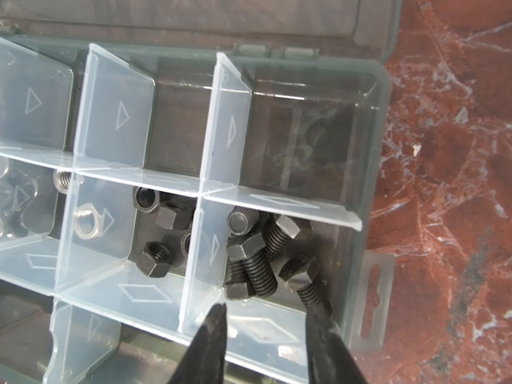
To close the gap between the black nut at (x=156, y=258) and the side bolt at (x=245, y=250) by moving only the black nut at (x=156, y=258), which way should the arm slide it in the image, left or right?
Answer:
right
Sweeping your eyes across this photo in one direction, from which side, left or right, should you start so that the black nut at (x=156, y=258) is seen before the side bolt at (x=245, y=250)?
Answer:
left
